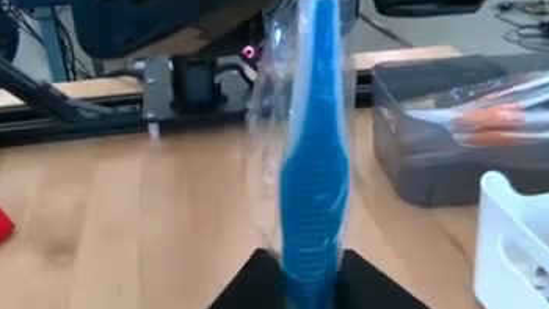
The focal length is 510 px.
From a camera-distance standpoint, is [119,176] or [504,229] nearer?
[504,229]

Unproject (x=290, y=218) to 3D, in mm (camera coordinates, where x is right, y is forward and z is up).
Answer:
(3, 89, -11)

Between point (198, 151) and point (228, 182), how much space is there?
2.79 inches

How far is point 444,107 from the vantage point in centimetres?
46.3

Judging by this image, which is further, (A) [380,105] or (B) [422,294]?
(A) [380,105]

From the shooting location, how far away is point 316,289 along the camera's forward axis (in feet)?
0.29

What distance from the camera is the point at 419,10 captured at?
17.9cm

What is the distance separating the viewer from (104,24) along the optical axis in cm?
12.4

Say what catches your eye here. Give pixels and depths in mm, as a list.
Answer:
- blue toothbrush (309, 174): 88 mm

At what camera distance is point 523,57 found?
0.52 meters

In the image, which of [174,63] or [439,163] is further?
[174,63]

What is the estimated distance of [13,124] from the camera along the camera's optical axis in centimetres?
54.8

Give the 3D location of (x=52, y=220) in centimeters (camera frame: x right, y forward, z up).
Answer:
(-18.9, 42.3, -5.6)

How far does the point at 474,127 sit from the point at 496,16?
3.95 m

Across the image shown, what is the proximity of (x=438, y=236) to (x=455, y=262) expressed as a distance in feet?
0.10

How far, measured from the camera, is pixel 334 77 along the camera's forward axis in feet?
0.28

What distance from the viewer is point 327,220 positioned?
3.48 inches

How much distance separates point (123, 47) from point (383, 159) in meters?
0.38
